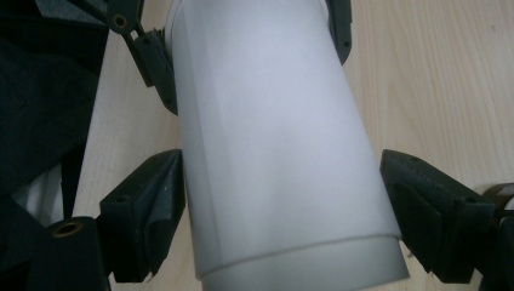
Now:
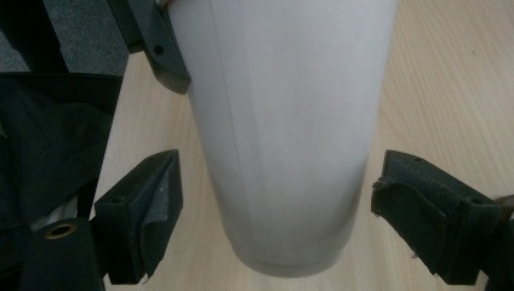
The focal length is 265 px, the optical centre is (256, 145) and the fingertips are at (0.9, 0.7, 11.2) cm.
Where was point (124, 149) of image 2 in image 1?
[112, 120]
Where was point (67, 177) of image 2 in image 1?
[47, 142]
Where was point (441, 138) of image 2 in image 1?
[449, 122]
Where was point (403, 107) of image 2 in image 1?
[415, 86]
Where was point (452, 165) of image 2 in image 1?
[456, 151]
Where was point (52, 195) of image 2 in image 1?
[33, 163]
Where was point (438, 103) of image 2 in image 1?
[450, 83]
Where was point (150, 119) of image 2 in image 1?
[142, 87]
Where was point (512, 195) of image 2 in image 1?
[509, 184]
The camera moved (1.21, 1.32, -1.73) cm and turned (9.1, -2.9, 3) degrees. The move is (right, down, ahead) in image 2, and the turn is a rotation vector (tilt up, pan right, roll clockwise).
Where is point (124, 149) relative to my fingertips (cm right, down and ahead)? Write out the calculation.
In image 1: (112, 120)
Lens distortion: small
With the camera's turn undone = (112, 120) rotated by (-9.1, 2.9, -3) degrees = (129, 169)
Parallax in y = 169 - 149 = 20 px
Pixels from centre = 169 - 145 = 24 px
Depth = (focal length * move down - pixels from centre * move ahead) / parallax = (265 * 1.32 - 24 * (-1.73)) / 20 = (349.8 - (-41.52)) / 20 = 391.32 / 20 = 19.6 cm
Right of the camera = (x - centre x) * depth / focal length = (124 - 256) * 19.6 / 265 = -9.8 cm
Down from the camera = (y - centre y) * depth / focal length = (149 - 145) * 19.6 / 265 = 0.3 cm
Offset = (right, down, depth) - fingertips = (-9.8, 0.3, 19.6) - (0.9, 0.7, 11.2) = (-10.7, -0.4, 8.4) cm
Is that point where the fingertips would close? no
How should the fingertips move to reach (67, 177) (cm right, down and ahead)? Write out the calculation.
In image 1: (47, 142)
Lens distortion: small
With the camera's turn undone = (47, 142) rotated by (-9.1, 2.9, -3) degrees = (66, 194)
Parallax in y = 194 - 177 = 17 px
Pixels from centre = 194 - 145 = 49 px
Depth = (focal length * move down - pixels from centre * move ahead) / parallax = (265 * 1.32 - 49 * (-1.73)) / 17 = (349.8 - (-84.77)) / 17 = 434.57 / 17 = 25.6 cm
Right of the camera: about -18.5 cm
Down from the camera: about 3.2 cm
Offset = (right, down, depth) - fingertips = (-18.5, 3.2, 25.6) - (0.9, 0.7, 11.2) = (-19.4, 2.5, 14.4) cm
Is that point where the fingertips would close? no
